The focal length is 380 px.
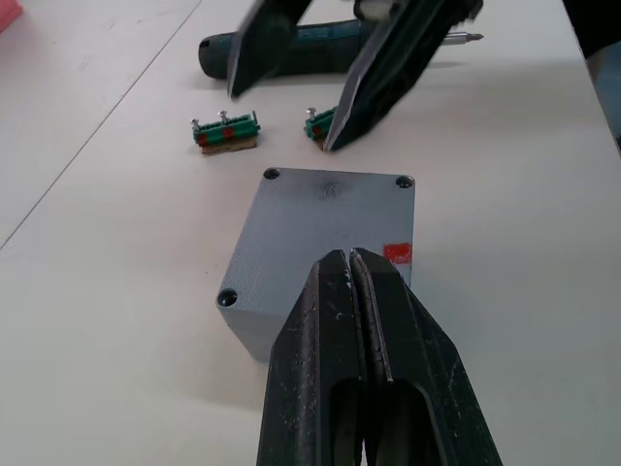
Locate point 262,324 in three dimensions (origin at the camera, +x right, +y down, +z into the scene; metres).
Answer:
(-0.018, 0.035, 0.143)

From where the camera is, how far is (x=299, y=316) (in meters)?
0.071

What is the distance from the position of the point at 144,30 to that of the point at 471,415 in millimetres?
487

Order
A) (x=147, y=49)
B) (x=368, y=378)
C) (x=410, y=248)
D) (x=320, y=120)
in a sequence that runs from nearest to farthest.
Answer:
(x=368, y=378) < (x=410, y=248) < (x=320, y=120) < (x=147, y=49)

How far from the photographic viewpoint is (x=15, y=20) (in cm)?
47.1

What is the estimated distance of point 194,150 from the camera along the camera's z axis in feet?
0.930

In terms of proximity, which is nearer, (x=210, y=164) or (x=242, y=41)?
(x=242, y=41)

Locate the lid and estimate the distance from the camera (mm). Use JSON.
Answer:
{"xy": [335, 218], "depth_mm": 159}

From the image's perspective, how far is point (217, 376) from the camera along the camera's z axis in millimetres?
182

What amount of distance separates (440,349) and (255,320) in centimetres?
9.0

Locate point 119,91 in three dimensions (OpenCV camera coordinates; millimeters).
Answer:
(-174, -128, 344)

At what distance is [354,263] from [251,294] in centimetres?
6.7

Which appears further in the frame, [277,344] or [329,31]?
[329,31]

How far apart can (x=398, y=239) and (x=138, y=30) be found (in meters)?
0.419

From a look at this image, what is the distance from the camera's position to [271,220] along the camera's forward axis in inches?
6.41

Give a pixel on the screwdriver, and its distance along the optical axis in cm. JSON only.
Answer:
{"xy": [320, 49], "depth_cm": 30.5}

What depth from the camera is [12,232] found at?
0.259m

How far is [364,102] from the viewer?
145mm

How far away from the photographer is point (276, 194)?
0.564 feet
